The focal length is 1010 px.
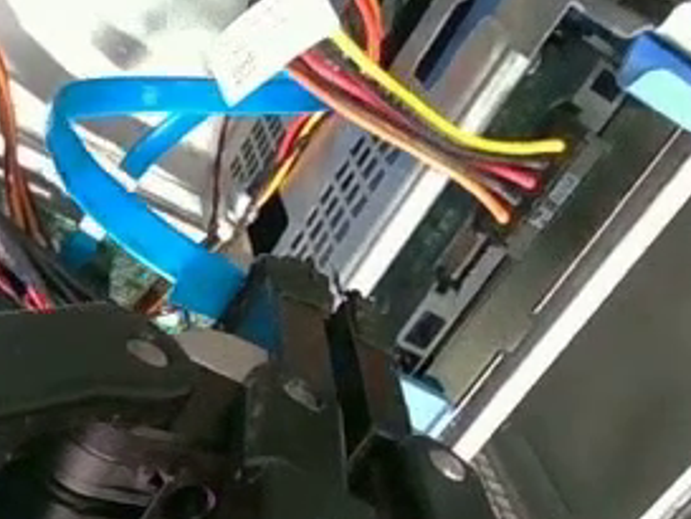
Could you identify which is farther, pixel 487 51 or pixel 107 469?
pixel 487 51

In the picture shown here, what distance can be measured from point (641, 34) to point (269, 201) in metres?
0.116

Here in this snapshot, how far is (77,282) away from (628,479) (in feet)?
0.491

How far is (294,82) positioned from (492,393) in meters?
0.074

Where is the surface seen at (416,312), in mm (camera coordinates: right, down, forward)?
(13, 11, 197)

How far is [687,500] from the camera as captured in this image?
0.214 metres

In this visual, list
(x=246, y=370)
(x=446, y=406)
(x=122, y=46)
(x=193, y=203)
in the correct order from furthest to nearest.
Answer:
(x=193, y=203)
(x=122, y=46)
(x=446, y=406)
(x=246, y=370)

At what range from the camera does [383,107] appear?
17.8cm

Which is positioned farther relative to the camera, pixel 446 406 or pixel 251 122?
pixel 251 122

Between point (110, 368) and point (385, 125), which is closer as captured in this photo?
point (110, 368)

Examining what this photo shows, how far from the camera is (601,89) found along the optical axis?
0.184 m

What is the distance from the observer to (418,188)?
193 mm

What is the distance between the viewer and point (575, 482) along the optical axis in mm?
261

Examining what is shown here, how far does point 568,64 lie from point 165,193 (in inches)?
7.15

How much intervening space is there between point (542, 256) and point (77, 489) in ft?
0.382

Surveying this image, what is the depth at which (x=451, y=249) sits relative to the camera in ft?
0.640

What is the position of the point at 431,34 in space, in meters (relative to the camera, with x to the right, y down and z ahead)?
(0.018, -0.047, 0.223)

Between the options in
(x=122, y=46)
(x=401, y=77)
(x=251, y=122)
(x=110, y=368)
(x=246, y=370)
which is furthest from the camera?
(x=122, y=46)

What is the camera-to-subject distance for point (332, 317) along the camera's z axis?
154 mm

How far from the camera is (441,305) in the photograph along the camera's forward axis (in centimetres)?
19.8

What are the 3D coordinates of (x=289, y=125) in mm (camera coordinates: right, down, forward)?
(-15, -34, 264)

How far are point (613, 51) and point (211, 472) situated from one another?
0.362 feet

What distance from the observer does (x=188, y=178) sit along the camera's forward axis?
1.106ft
